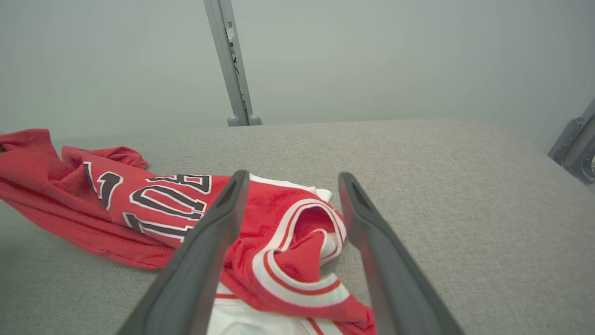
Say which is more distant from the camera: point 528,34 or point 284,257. Point 528,34.
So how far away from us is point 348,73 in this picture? 24.3 inches.
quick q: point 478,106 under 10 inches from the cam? No.
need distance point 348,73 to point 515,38 16.2 inches.
